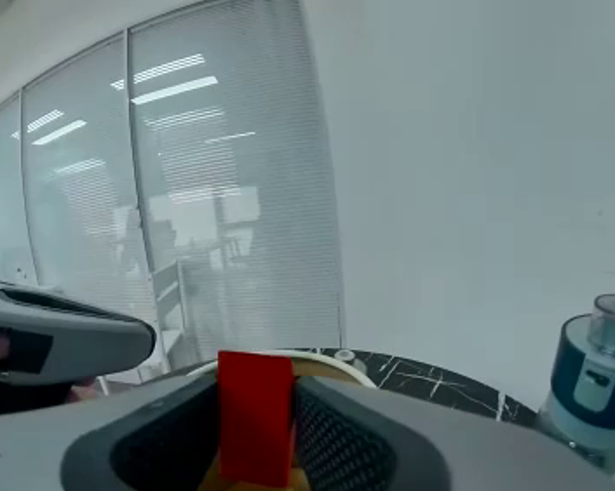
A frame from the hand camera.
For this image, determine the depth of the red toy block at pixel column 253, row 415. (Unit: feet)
~0.3 feet
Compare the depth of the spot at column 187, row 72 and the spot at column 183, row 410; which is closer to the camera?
the spot at column 183, row 410
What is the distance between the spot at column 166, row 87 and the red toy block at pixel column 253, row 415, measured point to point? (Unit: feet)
~5.5 feet
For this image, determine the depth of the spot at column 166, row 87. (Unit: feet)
~4.0 feet
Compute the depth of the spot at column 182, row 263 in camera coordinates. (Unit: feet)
~4.5 feet
